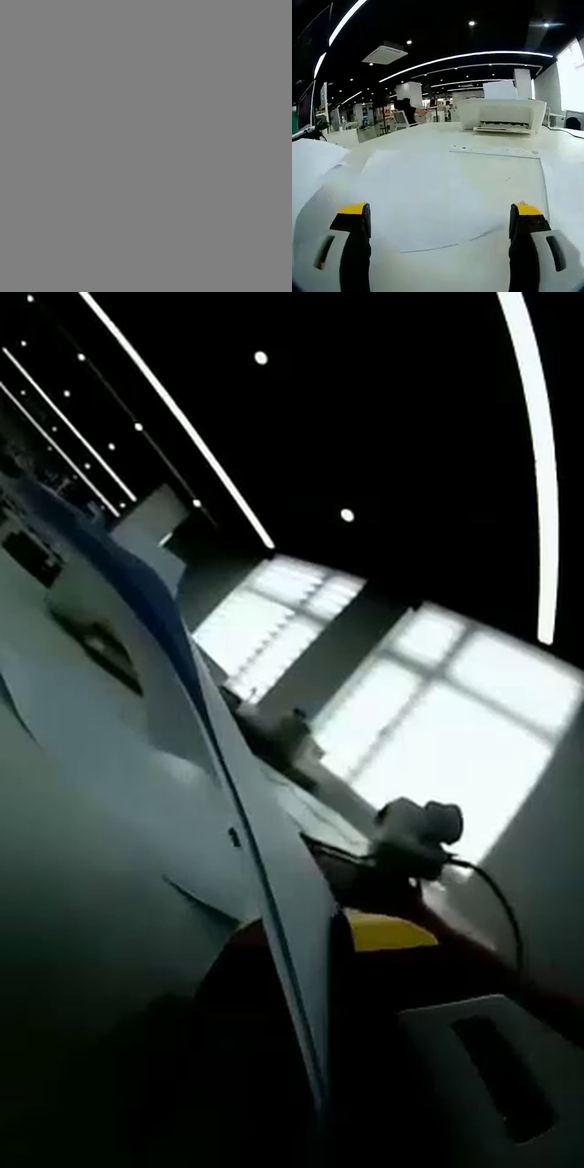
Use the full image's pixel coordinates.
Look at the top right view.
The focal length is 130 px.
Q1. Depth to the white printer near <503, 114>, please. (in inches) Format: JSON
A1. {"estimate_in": 20.3}

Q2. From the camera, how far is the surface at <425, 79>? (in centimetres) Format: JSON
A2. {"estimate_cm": 532.7}

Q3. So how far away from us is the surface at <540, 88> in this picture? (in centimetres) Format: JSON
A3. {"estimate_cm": 400.1}

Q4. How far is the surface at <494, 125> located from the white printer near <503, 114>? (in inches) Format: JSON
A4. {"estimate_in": 2.7}

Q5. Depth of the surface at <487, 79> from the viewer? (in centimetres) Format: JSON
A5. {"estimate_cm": 521.6}

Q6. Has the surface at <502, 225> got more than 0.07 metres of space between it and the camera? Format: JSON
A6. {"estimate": true}

